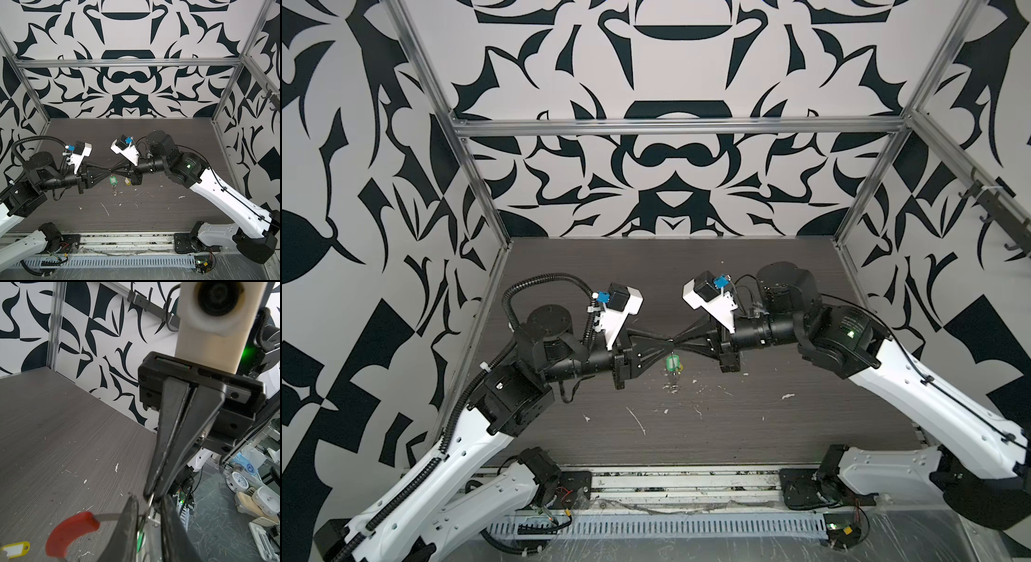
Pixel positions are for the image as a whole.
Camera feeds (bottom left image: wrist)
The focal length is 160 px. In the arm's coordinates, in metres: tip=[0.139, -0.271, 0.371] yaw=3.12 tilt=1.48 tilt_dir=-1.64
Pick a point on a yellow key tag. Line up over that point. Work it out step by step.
Yellow key tag: at (16, 549)
Where the gripper would land: (147, 506)
Error right in the picture ≈ -0.126 m
Error up in the picture ≈ 0.079 m (measured in the arm's xy plane; from this camera angle, the point appears below the landing spot)
Picture right, in the arm's axes = (cos(yaw), sin(yaw)) = (cos(3.12), sin(3.12)) = (-1.000, 0.022)
Picture up, in the arm's axes = (-sin(yaw), cos(yaw)) = (-0.022, -1.000)
Move = error right × picture right + error up × picture up = -0.126 × (-1.000, 0.022) + 0.079 × (-0.022, -1.000) = (0.124, -0.082) m
Target = tip + move = (0.139, -0.271) + (0.124, -0.082) = (0.263, -0.353) m
Length of the move = √(0.124² + (-0.082)²) = 0.149 m
Lined up before moving (within 0.02 m)? 0.149 ≥ 0.02, so no
